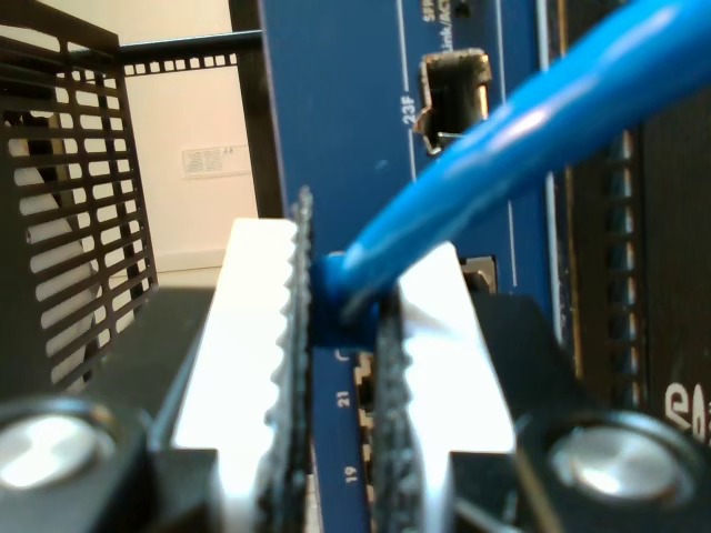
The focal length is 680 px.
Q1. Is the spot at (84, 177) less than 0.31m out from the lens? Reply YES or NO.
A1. NO

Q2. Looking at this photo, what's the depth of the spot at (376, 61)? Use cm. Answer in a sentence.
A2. The spot at (376, 61) has a depth from the camera of 11.1cm.

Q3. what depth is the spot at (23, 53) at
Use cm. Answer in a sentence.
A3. From the lens, the spot at (23, 53) is about 37.9cm away.

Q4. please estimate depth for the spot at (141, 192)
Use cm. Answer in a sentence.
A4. The z-distance from the camera to the spot at (141, 192) is 53.3cm.

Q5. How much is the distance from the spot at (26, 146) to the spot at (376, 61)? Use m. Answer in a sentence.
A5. The real-world distance between the spot at (26, 146) and the spot at (376, 61) is approximately 0.302m.

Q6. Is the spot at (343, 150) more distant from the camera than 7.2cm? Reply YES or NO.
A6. YES

